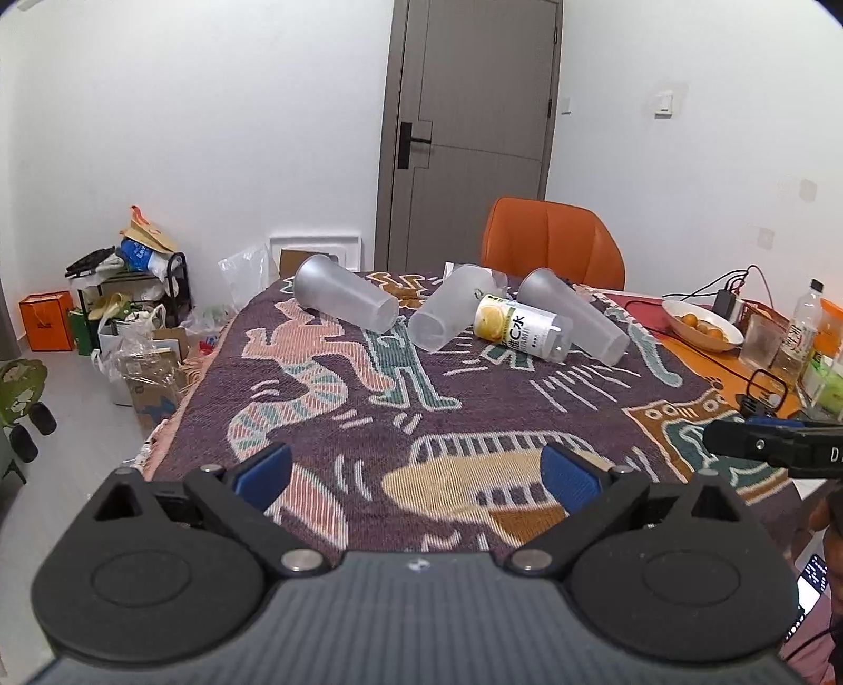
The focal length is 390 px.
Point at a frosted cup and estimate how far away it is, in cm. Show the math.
Position in the image: (323, 286)
Edges: (334, 316), (358, 275)
Span in the image = sqrt((358 - 334)**2 + (316 - 275)**2) = 48 px
Actual span ~ 6.7 cm
Distance = focal length * actual span / span in the image = 390 * 6.7 / 48 = 54.4 cm
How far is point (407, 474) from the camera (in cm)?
32.0
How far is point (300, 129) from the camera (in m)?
1.577
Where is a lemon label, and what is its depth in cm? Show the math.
Position in the image: (513, 324)
Edges: (476, 312), (547, 336)
Span in the image = sqrt((547 - 476)**2 + (336 - 312)**2) = 75 px
Actual span ~ 10.0 cm
Distance = focal length * actual span / span in the image = 390 * 10.0 / 75 = 52.0 cm
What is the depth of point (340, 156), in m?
1.686
